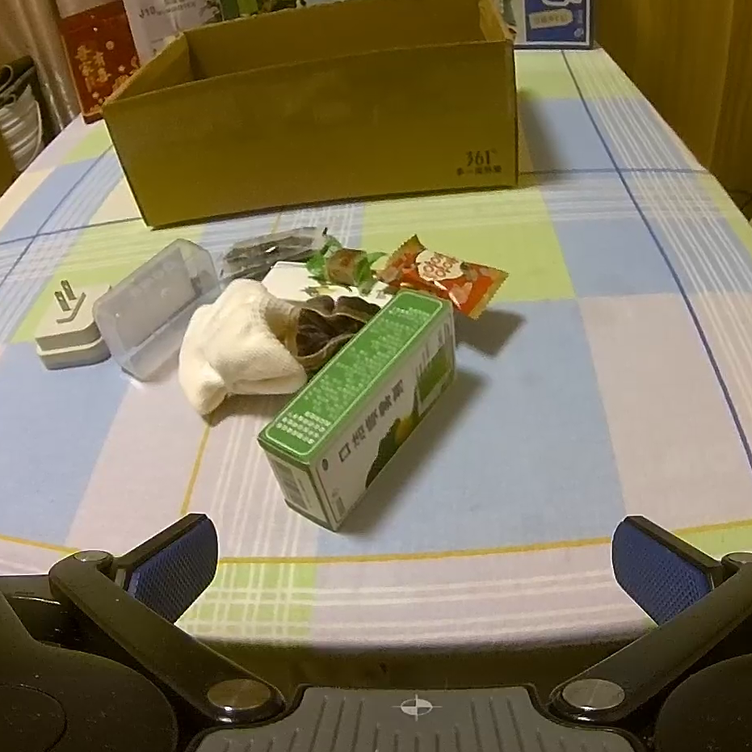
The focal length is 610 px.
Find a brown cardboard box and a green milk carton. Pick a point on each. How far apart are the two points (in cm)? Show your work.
Brown cardboard box: at (378, 95), depth ≈ 42.5 cm
Green milk carton: at (346, 423), depth ≈ 26.1 cm
Difference across the image ≈ 23.3 cm
Depth difference = 42.5 - 26.1 = 16.4 cm
Distance = √(difference across the image² + depth difference²) = √(23.3² + 16.4²) = 28.5 cm
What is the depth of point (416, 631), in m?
0.25
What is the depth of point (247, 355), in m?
0.31
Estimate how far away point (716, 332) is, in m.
0.35
